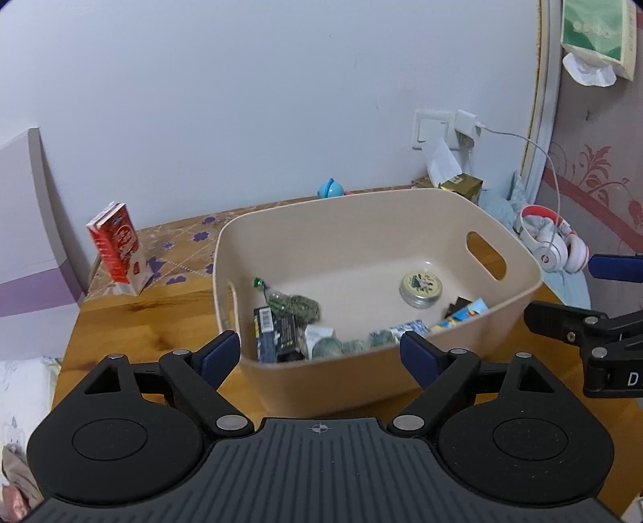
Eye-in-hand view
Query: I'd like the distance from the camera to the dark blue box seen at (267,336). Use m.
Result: 0.301 m
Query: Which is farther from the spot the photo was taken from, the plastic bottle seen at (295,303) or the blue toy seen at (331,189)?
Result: The blue toy
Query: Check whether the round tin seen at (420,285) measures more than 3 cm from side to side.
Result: Yes
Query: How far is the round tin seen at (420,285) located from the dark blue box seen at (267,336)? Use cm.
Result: 19.5 cm
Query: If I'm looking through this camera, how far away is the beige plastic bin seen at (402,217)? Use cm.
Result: 37.1 cm
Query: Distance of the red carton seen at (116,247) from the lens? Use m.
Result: 0.334 m
